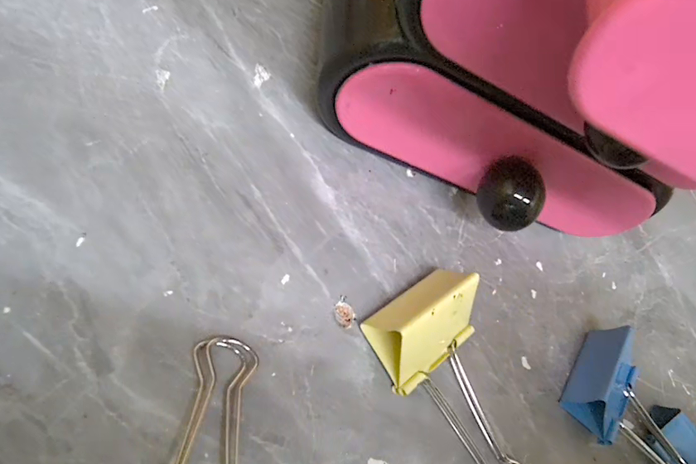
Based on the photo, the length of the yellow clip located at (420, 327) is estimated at 52 millimeters.
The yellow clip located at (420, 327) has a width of 33 millimeters.
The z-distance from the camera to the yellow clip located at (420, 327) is 233 millimeters.
